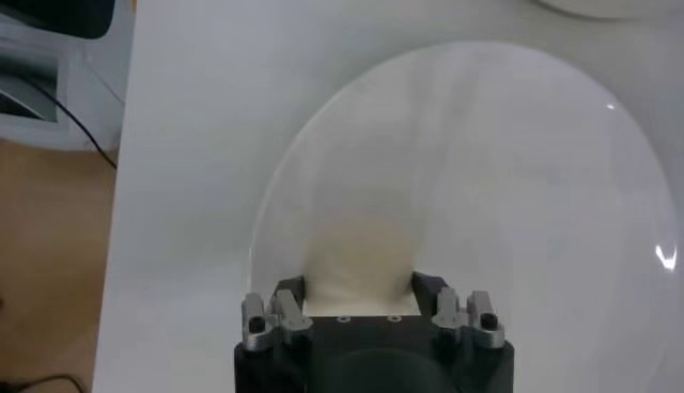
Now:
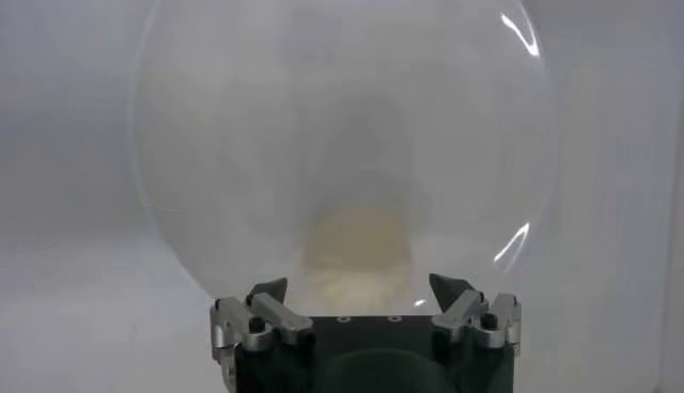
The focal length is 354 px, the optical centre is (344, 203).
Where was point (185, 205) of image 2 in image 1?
hidden
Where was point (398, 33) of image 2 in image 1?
[518, 173]
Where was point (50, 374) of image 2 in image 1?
out of view
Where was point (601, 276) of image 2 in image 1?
out of view
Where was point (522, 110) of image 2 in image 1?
[640, 263]
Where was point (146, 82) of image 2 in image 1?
[272, 213]
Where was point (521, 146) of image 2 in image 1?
[633, 299]
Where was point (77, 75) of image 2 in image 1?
[207, 192]
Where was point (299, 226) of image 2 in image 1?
hidden
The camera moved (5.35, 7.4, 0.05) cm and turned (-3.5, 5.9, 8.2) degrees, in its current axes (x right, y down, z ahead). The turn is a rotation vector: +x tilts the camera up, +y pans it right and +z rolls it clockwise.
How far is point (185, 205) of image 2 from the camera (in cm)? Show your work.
Same point in image 1: hidden, so can't triangulate
Depth by eye ≈ 23.2 cm
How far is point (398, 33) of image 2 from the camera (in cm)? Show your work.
Same point in image 1: (518, 173)
Lens distortion: small
With the camera's turn undone = (518, 173) rotated by (3.5, -5.9, -8.2) degrees = (469, 132)
Disparity in y = 132 - 33 = 99 px
Pixels from centre = 132 - 203 = -71 px
Depth = (focal length · move down - pixels from centre · move ahead) / disparity = (354 · 7.4 - (-71) · 0.05) / 99 = (2619.6 - (-3.55)) / 99 = 2623.15 / 99 = 26.5 cm
